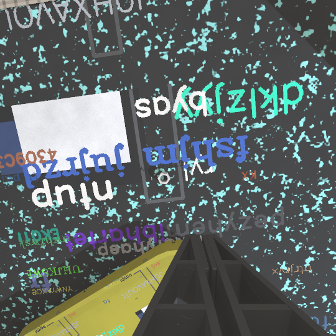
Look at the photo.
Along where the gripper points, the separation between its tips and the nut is 141mm.
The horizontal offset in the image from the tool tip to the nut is 15mm left.
